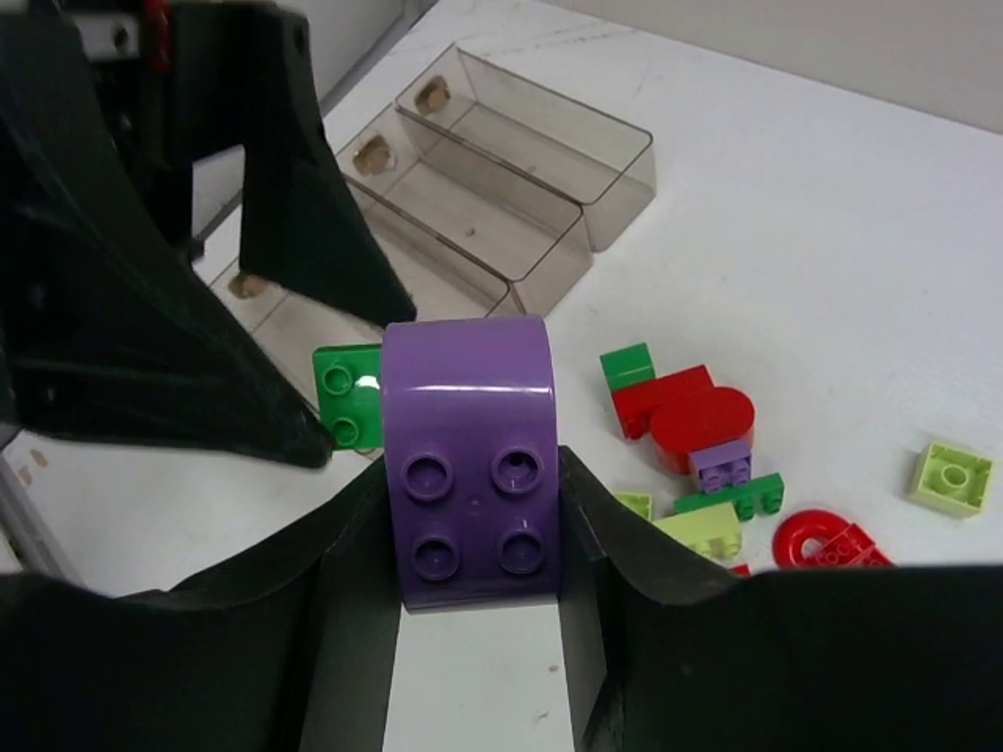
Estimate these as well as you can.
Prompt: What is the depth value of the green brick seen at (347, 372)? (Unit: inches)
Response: 6.7 in.

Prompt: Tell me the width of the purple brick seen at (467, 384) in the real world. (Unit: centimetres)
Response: 3.2 cm.

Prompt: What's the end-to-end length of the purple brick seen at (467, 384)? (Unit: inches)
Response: 2.1 in.

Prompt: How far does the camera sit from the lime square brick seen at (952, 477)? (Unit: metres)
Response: 0.350 m.

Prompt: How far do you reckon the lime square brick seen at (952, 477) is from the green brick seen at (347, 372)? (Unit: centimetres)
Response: 35.4 cm.

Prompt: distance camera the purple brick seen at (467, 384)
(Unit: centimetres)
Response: 11.4 cm.

